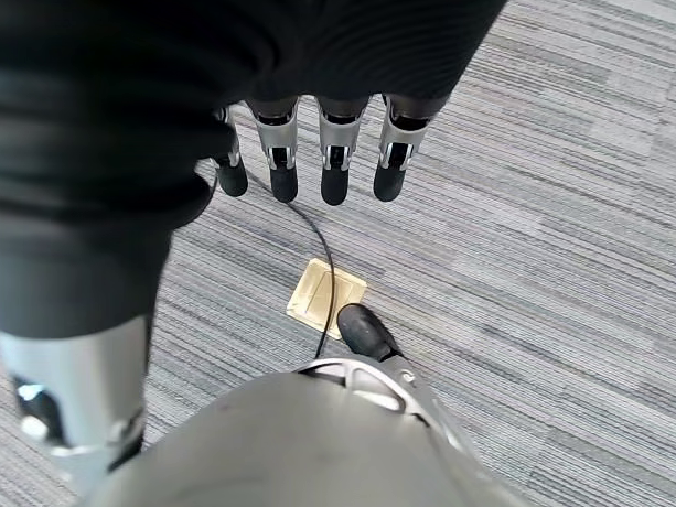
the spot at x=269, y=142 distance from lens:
16 cm
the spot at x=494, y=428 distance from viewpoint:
58 cm
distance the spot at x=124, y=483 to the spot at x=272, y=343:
53 cm
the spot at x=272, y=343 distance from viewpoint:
60 cm
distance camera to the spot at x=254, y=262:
62 cm
